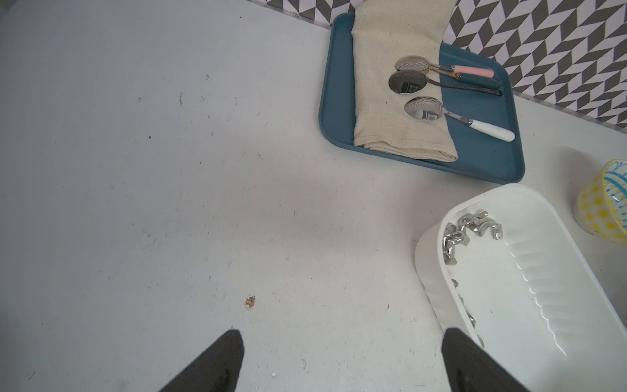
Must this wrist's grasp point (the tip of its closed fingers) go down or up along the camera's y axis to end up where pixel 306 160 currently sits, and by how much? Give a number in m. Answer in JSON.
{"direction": "up", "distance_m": 0.101}

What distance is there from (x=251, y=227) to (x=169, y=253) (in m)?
0.080

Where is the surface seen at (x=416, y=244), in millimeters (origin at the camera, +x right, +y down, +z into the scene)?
(114, 47, 272)

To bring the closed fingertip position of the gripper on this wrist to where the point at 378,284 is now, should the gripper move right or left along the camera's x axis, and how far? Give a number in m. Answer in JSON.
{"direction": "right", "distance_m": 0.062}

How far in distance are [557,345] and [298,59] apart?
48.7cm

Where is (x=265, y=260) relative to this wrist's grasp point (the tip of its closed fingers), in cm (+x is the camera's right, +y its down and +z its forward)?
(-6.1, 0.7, 13.8)

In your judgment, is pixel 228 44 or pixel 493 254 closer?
pixel 493 254

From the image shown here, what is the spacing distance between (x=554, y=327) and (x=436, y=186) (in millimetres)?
210

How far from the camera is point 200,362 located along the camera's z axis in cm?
7.4

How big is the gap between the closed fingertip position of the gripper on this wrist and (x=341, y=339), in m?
0.154

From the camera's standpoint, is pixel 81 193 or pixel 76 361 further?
pixel 81 193

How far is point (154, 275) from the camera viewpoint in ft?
0.687

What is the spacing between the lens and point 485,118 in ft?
1.177

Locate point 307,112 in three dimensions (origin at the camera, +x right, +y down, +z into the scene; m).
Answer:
(-0.022, -0.116, 0.299)

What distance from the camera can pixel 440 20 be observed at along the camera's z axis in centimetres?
32.5

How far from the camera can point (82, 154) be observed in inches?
9.03

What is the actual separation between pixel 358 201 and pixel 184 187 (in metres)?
0.198

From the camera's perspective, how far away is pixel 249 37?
319 mm

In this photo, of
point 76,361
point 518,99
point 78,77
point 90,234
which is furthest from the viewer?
point 518,99

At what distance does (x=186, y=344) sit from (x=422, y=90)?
0.409m

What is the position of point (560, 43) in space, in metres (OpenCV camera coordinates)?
(0.376, -0.239, 0.348)

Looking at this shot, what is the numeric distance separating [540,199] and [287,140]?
0.300 meters

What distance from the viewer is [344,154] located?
0.290 meters

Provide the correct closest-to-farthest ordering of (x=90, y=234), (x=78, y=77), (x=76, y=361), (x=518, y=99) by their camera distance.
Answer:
(x=76, y=361) → (x=90, y=234) → (x=78, y=77) → (x=518, y=99)

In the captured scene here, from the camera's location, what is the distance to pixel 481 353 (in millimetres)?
73

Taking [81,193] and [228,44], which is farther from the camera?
[228,44]

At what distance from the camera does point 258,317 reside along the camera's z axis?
217mm
